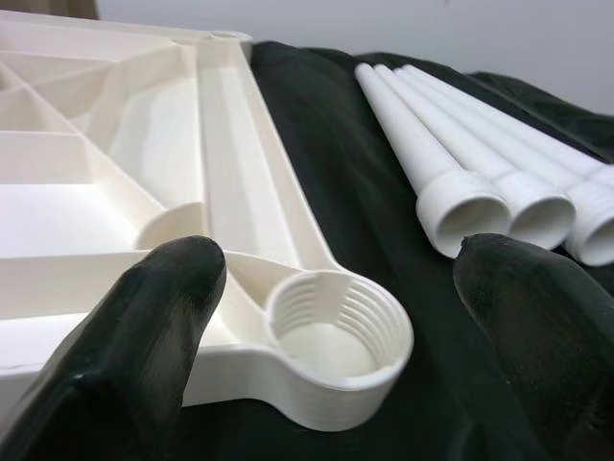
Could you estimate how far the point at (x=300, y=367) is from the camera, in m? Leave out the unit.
0.124

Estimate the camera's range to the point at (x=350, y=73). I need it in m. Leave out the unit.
0.506

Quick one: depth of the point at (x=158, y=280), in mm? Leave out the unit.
71

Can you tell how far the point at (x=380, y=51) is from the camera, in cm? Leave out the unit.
63.6

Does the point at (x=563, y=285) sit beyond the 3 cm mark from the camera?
Yes.

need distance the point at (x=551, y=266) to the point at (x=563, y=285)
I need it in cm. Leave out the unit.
0.6

